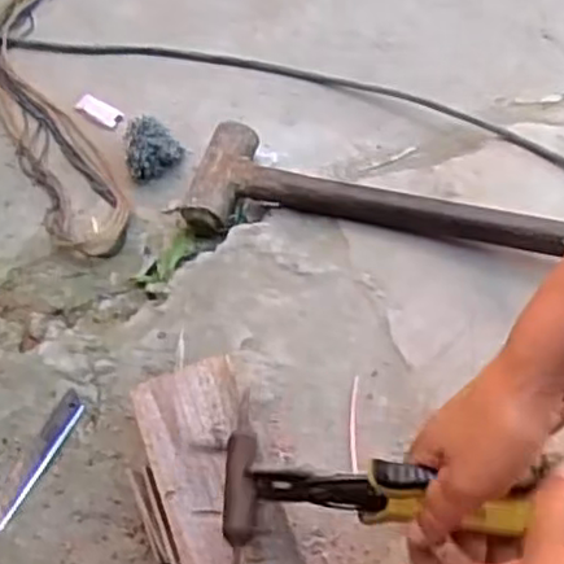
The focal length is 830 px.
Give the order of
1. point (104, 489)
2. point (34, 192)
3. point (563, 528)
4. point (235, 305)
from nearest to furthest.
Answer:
point (563, 528) < point (104, 489) < point (235, 305) < point (34, 192)

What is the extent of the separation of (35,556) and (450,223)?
380mm

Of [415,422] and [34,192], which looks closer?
[415,422]

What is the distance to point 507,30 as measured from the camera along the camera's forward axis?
79.6 centimetres

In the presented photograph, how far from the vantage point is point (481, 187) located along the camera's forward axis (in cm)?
68.4

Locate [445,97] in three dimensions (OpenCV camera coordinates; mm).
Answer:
(148, -168, 753)

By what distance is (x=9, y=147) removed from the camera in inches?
28.48

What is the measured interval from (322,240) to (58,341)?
0.22m

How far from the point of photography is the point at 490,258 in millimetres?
643

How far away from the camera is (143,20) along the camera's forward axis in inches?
31.12

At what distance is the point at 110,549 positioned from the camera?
55.6 cm

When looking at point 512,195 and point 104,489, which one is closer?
point 104,489

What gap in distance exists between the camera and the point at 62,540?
558 mm

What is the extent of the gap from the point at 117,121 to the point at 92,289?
168 mm

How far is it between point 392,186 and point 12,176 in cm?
33.0

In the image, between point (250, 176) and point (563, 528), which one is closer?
point (563, 528)

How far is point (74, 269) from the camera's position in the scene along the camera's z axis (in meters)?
0.68

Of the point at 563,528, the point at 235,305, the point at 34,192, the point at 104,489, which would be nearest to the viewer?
the point at 563,528

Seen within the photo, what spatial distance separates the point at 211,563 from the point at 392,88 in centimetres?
44.3

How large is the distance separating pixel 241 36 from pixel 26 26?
212 mm

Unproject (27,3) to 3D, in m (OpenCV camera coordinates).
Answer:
(-0.255, -0.280, 0.796)

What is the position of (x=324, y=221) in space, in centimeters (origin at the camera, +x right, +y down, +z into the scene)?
(3.4, -5.0, 66.9)

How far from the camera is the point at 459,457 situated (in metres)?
0.44
